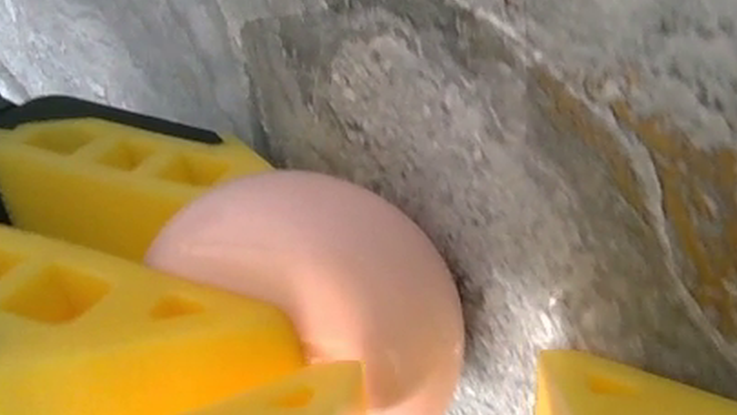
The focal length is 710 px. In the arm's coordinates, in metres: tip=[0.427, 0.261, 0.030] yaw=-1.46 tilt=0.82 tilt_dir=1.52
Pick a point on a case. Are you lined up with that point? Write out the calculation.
Case: at (348, 290)
Going straight down, the gripper lands at: (463, 376)
Offset right in the image ≈ -0.013 m
Offset up in the image ≈ 0.011 m
Image right, in the arm's axes = (cos(yaw), sin(yaw)) = (cos(-1.46), sin(-1.46)) = (0.111, -0.994)
Image up, in the arm's axes = (-sin(yaw), cos(yaw)) = (0.994, 0.111)
Move = offset right × image right + offset up × image up = -0.013 × (0.111, -0.994) + 0.011 × (0.994, 0.111) = (0.009, 0.014) m
Target = tip + move = (0.427, 0.261) + (0.009, 0.014) = (0.436, 0.275) m
Distance to move = √(0.009² + 0.014²) = 0.017 m
Lined up (within 0.02 m)? 0.017 < 0.02, so yes
